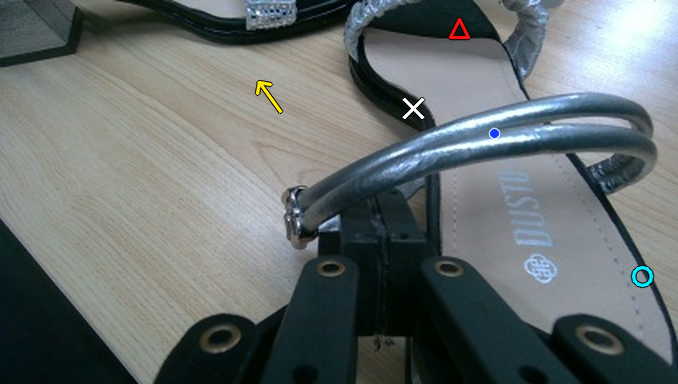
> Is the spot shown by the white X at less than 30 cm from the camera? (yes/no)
yes
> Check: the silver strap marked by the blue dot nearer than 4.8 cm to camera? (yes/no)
no
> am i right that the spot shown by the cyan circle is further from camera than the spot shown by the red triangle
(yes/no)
no
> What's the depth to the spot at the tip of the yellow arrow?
It's about 20 cm away.
